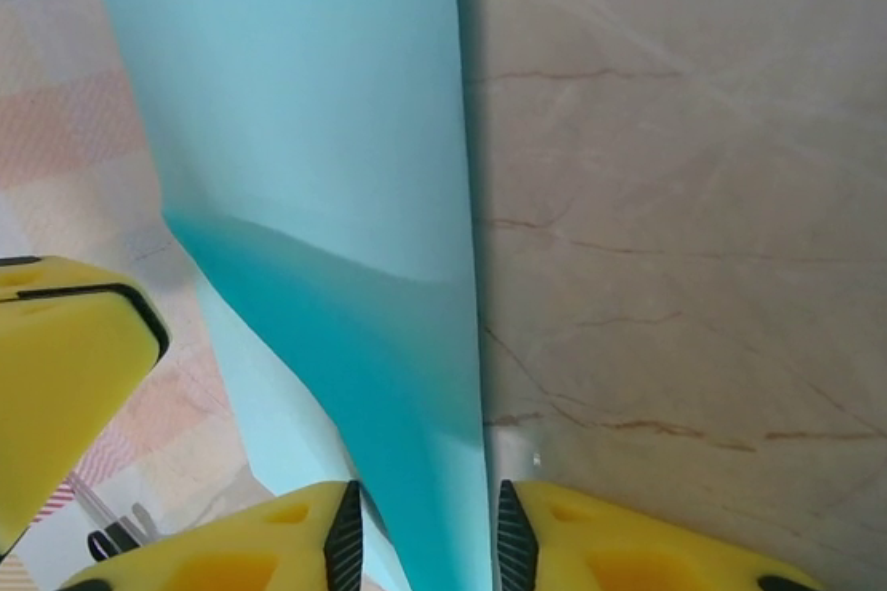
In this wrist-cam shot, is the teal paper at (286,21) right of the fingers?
No.
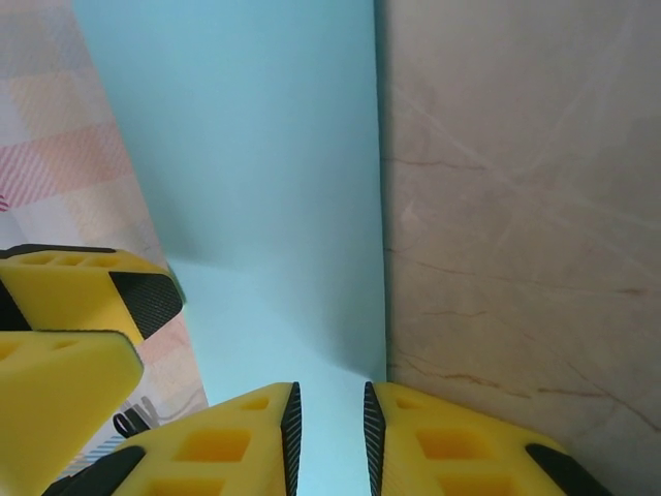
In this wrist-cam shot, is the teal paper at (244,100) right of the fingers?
No.
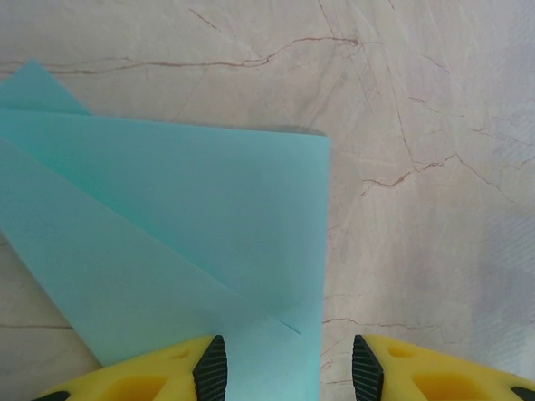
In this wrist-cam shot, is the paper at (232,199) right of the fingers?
No.
